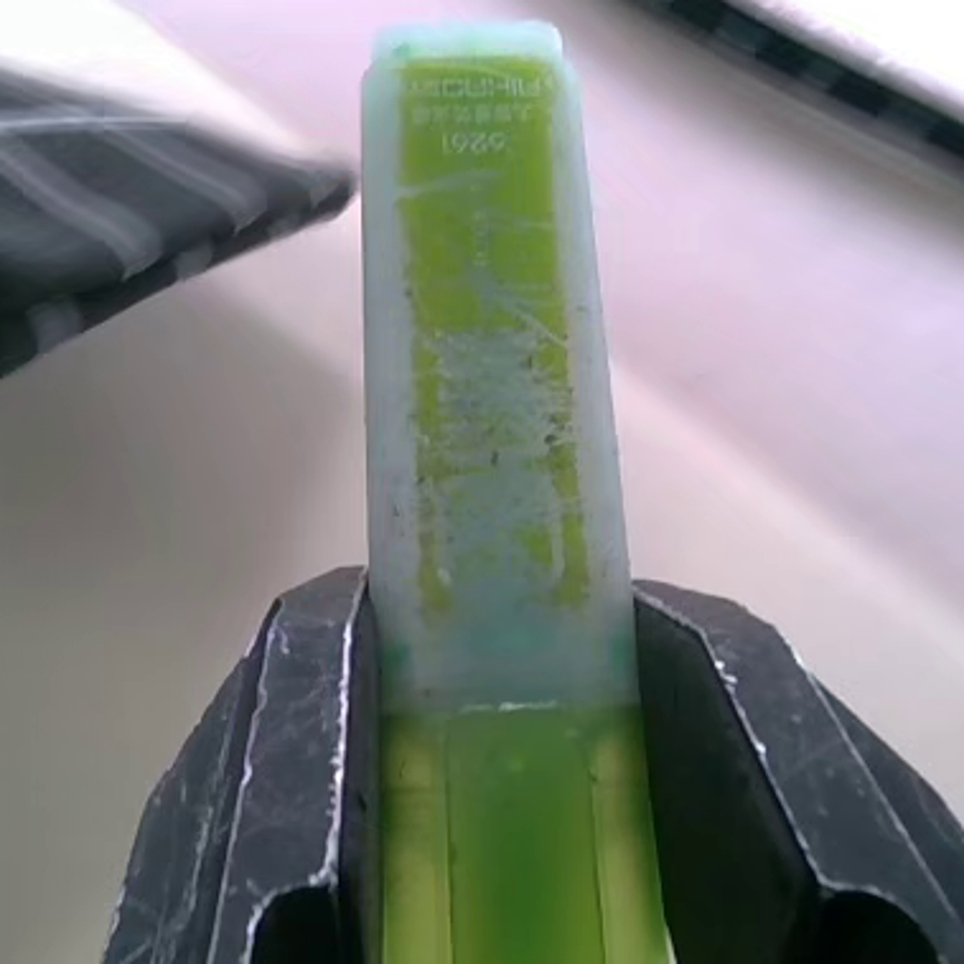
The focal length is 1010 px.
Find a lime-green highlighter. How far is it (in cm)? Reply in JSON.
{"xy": [522, 896], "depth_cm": 8.0}
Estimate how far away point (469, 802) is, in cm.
8.2
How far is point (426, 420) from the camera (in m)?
0.09
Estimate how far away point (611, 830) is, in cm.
8.1
